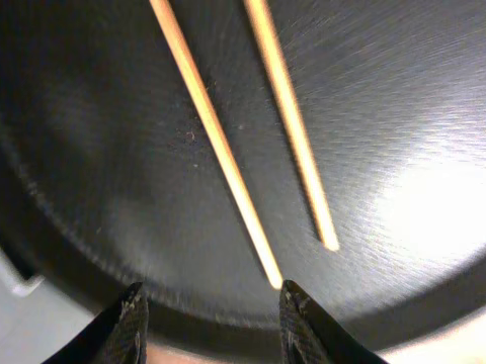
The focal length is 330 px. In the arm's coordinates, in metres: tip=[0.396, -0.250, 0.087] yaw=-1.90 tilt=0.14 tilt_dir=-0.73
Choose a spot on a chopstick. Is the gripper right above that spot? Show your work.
Chopstick: at (234, 185)
Where the gripper would land: (205, 191)
Offset right in the image ≈ 0.016 m
Offset up in the image ≈ 0.003 m
Image right, in the arm's axes = (cos(yaw), sin(yaw)) = (cos(-1.90), sin(-1.90)) = (-0.323, -0.946)
Image up, in the arm's axes = (-sin(yaw), cos(yaw)) = (0.946, -0.323)
Move = offset right × image right + offset up × image up = 0.016 × (-0.323, -0.946) + 0.003 × (0.946, -0.323) = (-0.002, -0.016) m
Goal = tip + move = (0.396, -0.250) + (-0.002, -0.016) = (0.394, -0.266) m
Length of the move = √((-0.002)² + (-0.016)²) = 0.016 m
Lined up (within 0.02 m)? 0.016 < 0.02, so yes
